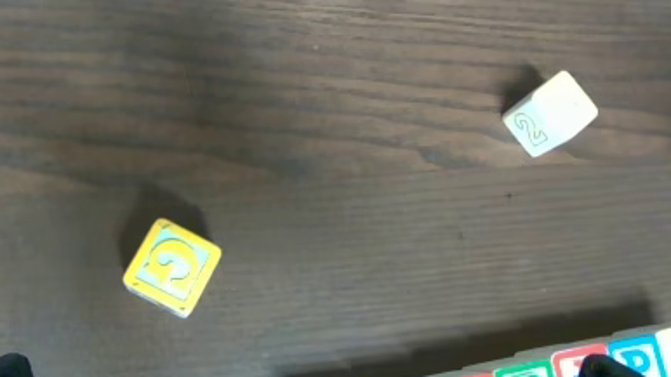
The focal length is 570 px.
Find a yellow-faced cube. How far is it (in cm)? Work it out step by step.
Location: (174, 264)
Edges: (154, 301), (189, 231)
Size in the image = √((189 − 154)² + (301 − 231)²) = 78 px
Real size ≈ 3.1 cm
Depth = focal length × real size ÷ size in the image = 570 × 3.1 ÷ 78 = 22.7 cm
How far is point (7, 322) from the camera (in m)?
0.235
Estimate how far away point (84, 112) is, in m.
0.266
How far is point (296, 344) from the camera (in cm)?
25.9
